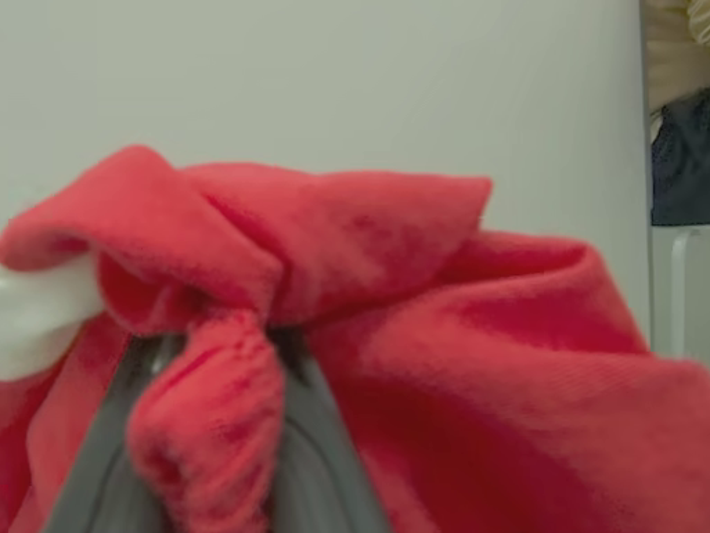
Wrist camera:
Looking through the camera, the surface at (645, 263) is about 107.1 centimetres away.
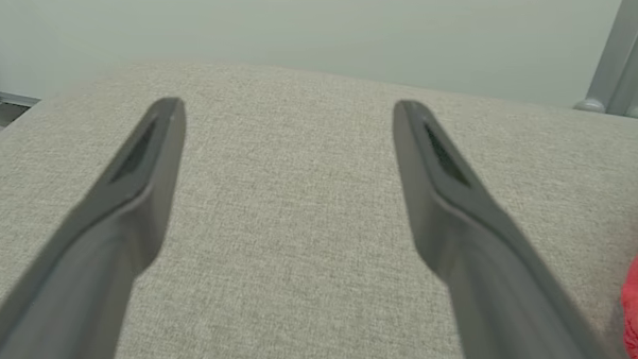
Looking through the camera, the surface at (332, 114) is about 38.1 centimetres away.
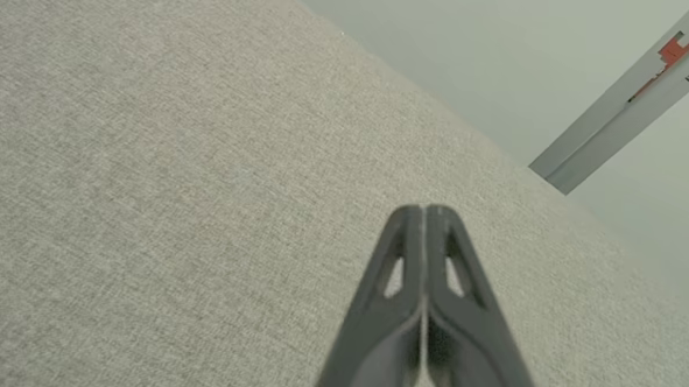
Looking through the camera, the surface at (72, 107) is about 24.0 centimetres away.
